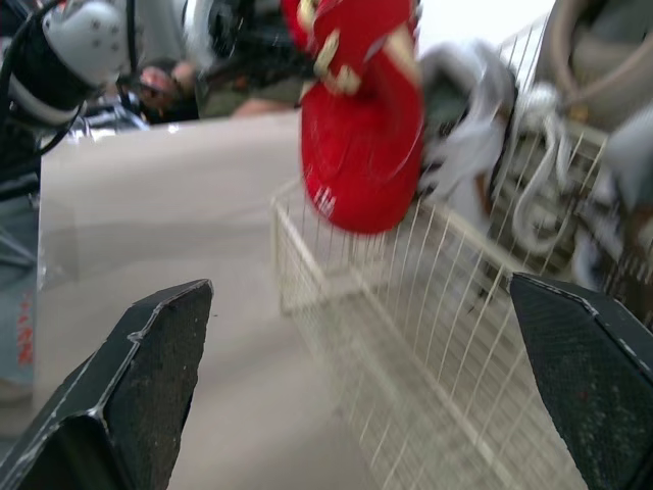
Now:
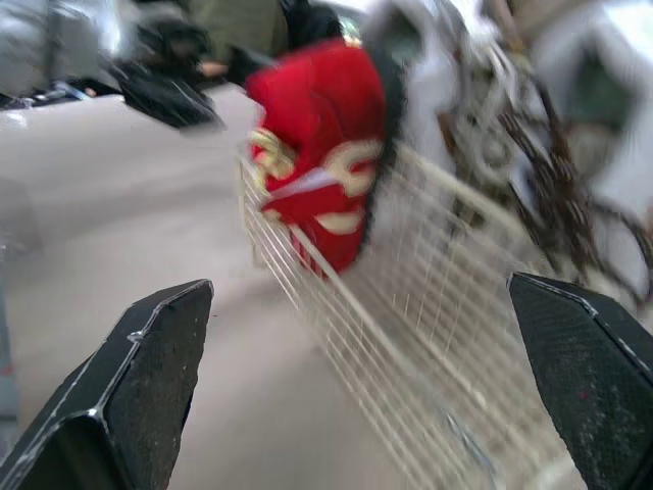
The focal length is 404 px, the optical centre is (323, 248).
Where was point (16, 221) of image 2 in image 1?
[61, 243]
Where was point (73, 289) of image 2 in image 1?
[104, 316]
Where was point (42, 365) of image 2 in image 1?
hidden
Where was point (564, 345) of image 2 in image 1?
on the gripper
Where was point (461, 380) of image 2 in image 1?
[481, 448]
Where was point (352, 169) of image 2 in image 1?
moved
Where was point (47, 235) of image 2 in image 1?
[87, 260]
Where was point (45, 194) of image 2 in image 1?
[89, 219]
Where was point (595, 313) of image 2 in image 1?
on the gripper
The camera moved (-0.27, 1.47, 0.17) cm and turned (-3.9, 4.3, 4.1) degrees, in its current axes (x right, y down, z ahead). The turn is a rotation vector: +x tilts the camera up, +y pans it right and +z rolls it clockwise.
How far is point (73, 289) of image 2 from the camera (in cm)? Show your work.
Same point in image 1: (104, 316)
Lens distortion: small
With the camera's turn undone = (104, 316) rotated by (3.9, -4.3, -4.1) degrees = (70, 307)
Disparity in y = 307 - 289 = 18 px
Pixels from centre = 307 - 248 = 59 px
Depth = (focal length * move down - pixels from centre * move ahead) / disparity = (404 * 1.47 - 59 * 0.17) / 18 = (593.88 - 10.03) / 18 = 583.85 / 18 = 32.4 cm
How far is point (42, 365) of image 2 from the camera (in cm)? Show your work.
Same point in image 1: hidden, so can't triangulate
Estimated depth ≈ 26.6 cm
